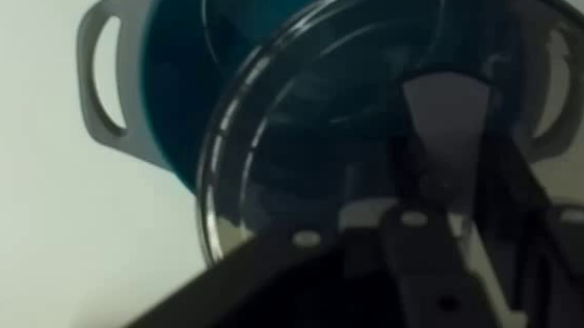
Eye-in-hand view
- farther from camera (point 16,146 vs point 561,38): point 16,146
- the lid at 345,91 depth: 7.1 inches
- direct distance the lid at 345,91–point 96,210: 7.5 inches
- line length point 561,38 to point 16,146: 9.1 inches
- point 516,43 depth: 7.1 inches
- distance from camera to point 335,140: 7.2 inches
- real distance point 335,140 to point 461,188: 1.4 inches
